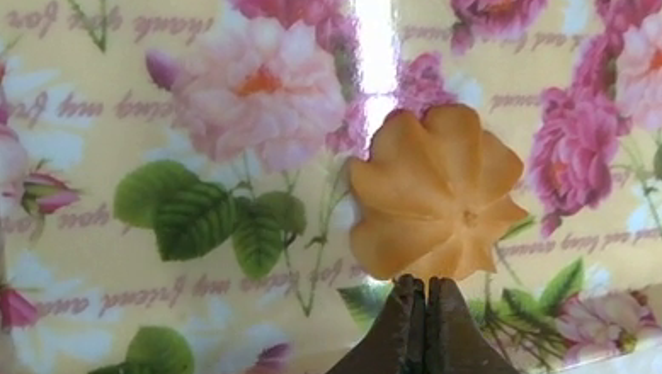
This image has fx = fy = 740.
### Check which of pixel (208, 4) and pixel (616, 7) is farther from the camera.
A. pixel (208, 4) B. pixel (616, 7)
B. pixel (616, 7)

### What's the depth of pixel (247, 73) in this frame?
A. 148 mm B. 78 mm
A. 148 mm

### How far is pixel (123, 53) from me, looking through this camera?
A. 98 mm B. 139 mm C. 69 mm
B. 139 mm

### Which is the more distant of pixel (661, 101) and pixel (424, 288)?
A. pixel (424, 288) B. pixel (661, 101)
B. pixel (661, 101)

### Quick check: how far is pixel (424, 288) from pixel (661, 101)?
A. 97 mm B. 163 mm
A. 97 mm

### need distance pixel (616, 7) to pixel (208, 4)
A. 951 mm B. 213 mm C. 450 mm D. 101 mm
D. 101 mm

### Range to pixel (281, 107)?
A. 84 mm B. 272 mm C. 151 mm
C. 151 mm

